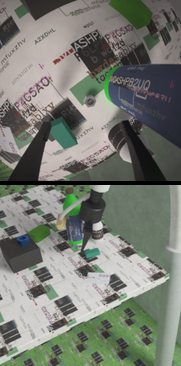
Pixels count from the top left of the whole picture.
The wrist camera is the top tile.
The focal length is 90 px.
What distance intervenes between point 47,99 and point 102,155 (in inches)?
7.06

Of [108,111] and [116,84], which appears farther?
[108,111]

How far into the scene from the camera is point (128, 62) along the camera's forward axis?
0.147 metres

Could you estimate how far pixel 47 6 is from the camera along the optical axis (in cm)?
7.8

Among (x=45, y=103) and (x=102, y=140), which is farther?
(x=102, y=140)

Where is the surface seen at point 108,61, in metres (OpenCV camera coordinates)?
(0.029, -0.046, 0.136)

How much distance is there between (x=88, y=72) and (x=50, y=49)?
0.066m

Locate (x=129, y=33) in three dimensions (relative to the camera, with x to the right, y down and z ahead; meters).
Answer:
(0.076, -0.107, 0.137)

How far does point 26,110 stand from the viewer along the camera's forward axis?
113 millimetres

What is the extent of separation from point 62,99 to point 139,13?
195 mm

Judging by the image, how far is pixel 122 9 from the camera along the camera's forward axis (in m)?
0.111

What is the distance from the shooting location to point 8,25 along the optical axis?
0.246 feet

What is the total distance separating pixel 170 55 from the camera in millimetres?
191

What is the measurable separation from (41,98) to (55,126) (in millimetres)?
45

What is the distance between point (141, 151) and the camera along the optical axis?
0.060 m

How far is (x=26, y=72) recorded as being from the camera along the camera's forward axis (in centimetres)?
10.4

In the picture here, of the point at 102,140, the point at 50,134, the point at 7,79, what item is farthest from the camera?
the point at 102,140
